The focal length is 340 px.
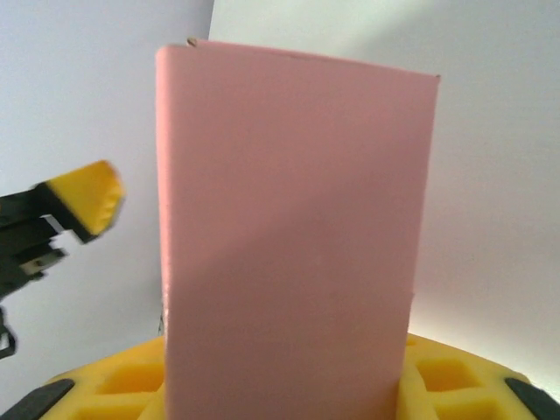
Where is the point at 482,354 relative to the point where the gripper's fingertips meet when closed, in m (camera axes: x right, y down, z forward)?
(0.082, 0.024, 0.045)

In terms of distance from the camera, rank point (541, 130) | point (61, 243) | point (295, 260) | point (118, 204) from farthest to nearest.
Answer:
point (61, 243) → point (118, 204) → point (541, 130) → point (295, 260)

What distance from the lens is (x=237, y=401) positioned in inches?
2.17

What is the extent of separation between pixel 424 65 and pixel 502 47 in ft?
0.134

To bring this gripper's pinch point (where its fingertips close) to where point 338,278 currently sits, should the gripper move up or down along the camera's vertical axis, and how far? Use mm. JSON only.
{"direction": "up", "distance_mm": 24}

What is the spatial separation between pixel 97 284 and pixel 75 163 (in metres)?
0.250

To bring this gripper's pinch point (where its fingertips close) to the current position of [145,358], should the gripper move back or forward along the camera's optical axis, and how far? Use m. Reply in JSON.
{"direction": "back", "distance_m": 0.022}

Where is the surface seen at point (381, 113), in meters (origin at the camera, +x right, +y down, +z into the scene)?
(0.016, -0.015, 0.053)

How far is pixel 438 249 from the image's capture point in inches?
6.39

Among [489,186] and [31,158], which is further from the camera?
[31,158]

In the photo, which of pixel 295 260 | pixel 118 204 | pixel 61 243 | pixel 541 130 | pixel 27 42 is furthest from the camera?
pixel 61 243

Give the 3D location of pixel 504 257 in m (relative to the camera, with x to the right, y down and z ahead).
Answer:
(0.089, 0.019, 0.135)

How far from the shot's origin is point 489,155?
0.475ft

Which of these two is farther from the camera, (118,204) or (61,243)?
(61,243)

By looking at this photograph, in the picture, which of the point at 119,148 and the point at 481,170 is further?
the point at 119,148

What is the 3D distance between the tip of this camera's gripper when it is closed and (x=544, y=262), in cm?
10.0

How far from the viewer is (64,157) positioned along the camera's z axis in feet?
2.036

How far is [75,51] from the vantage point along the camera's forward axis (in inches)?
23.27

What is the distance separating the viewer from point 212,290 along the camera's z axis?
0.052 meters

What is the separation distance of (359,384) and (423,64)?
174 mm

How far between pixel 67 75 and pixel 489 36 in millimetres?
664

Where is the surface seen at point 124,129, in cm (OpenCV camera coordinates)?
(-30.1, -15.3, 65.3)

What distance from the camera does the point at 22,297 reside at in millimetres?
639

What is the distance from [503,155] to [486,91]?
31mm

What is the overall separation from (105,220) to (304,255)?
0.899ft

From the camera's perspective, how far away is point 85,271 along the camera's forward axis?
68.0 cm

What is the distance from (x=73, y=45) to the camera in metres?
0.587
